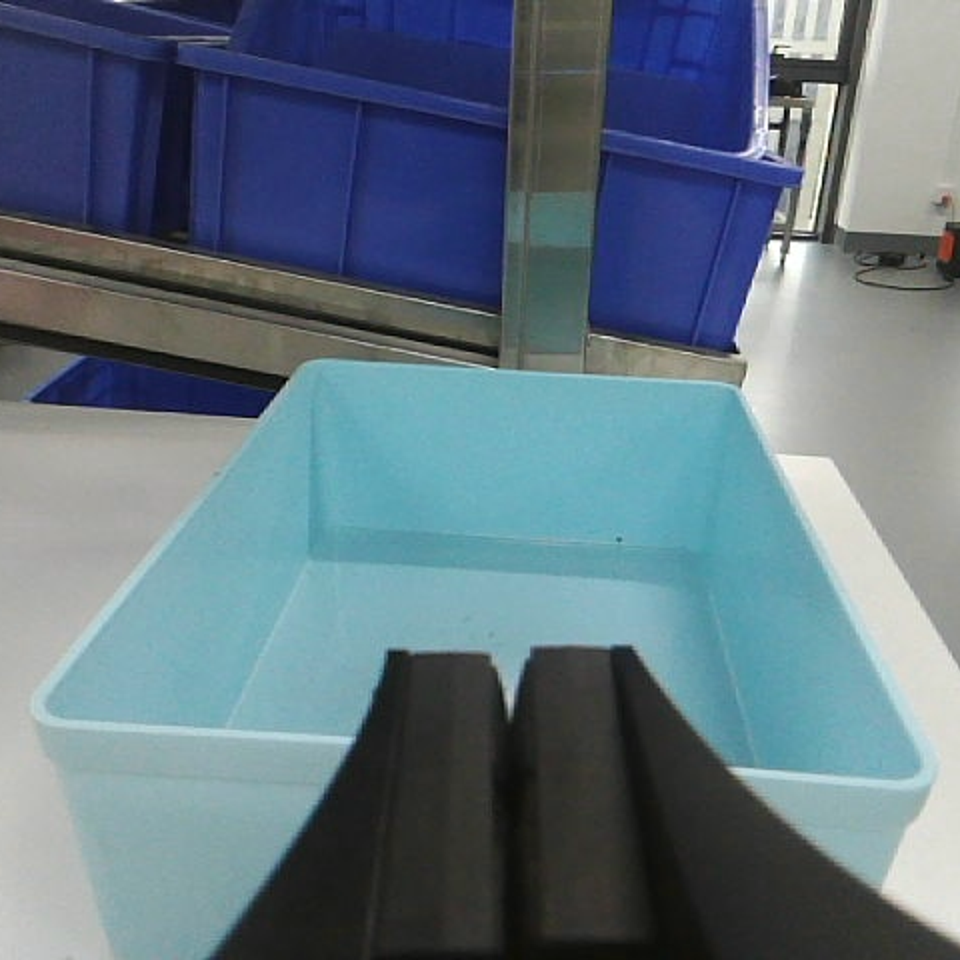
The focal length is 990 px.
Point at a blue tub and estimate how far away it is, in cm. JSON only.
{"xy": [519, 463], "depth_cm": 55.9}
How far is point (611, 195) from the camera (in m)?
0.77
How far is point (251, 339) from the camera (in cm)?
76.1
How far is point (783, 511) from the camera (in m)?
0.42
